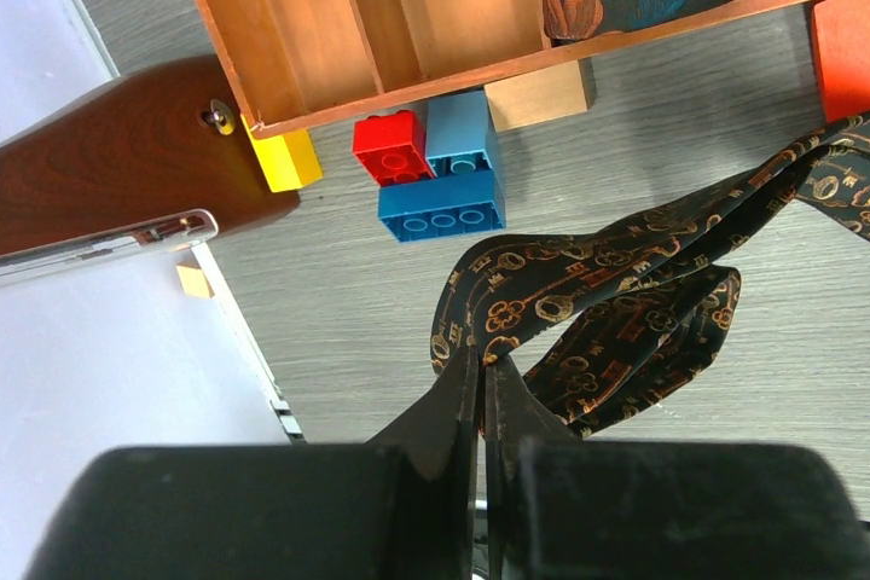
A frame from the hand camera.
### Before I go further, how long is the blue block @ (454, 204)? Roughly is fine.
7 cm

